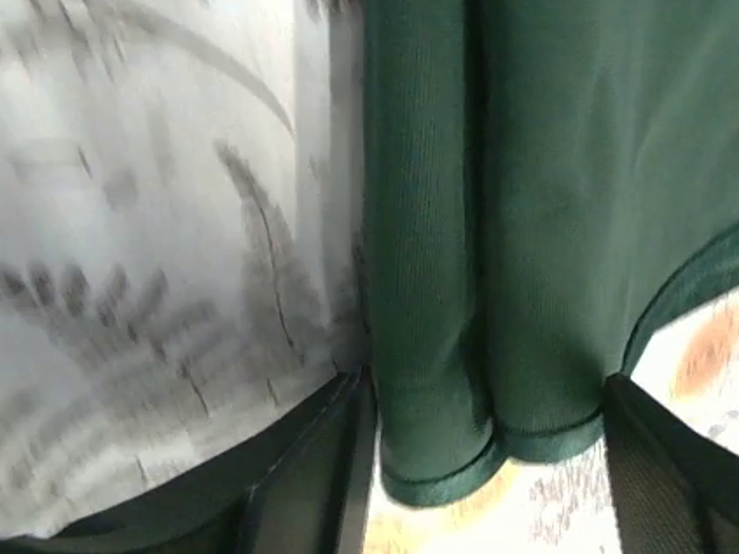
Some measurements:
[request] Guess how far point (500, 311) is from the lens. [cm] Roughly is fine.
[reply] Approximately 15 centimetres
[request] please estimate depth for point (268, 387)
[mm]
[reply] Approximately 143 millimetres
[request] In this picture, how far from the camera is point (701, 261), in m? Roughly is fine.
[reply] Approximately 0.21 metres
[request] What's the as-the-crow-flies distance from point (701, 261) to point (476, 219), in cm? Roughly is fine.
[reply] Approximately 11 centimetres
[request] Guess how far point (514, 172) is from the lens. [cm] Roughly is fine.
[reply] Approximately 13 centimetres
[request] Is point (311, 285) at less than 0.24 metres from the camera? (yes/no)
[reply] Yes
